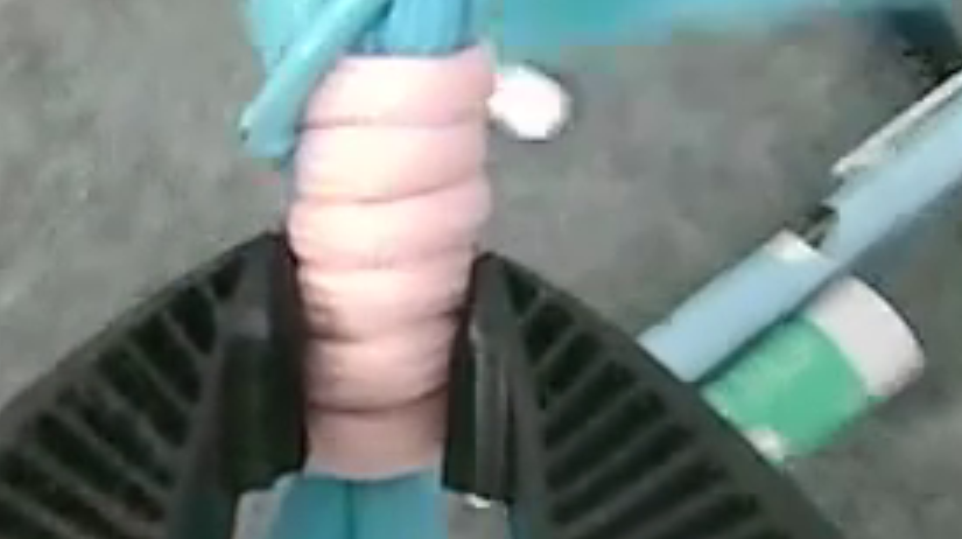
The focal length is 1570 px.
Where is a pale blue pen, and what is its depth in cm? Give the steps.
Pixel: (942, 141)
Edges: (861, 147), (916, 220)
Apparent size = √((916 − 861)² + (220 − 147)²) = 91 px
Real size ≈ 1.6 cm
Distance = focal length × real size ÷ apparent size = 1570 × 1.6 ÷ 91 = 27.6 cm
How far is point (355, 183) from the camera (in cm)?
12.9
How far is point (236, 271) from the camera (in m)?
0.129
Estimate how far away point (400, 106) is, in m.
0.128
